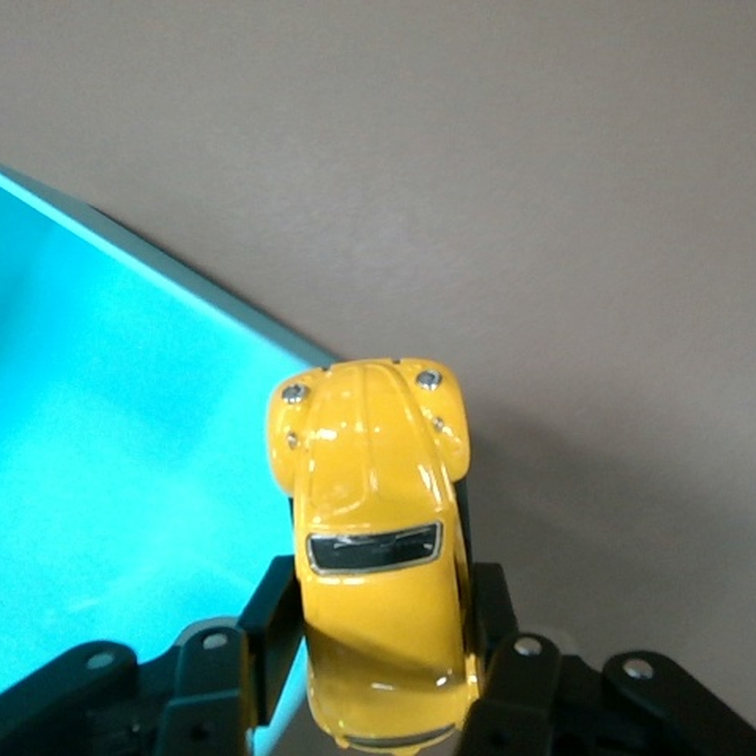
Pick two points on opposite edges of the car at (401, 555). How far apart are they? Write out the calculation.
True size ~ 4.0 cm
Endpoints: (295, 560), (468, 553)
Apparent size = sqrt((468 - 295)**2 + (560 - 553)**2) = 173 px
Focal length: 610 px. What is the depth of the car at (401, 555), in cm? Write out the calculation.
Distance = focal length * true size / apparent size = 610 * 4.0 / 173 = 14.1 cm
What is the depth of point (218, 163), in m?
0.30
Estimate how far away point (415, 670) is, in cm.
13.6
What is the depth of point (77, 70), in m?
0.30
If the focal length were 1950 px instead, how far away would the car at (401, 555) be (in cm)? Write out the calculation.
Distance = focal length * true size / apparent size = 1950 * 4.0 / 173 = 45.1 cm
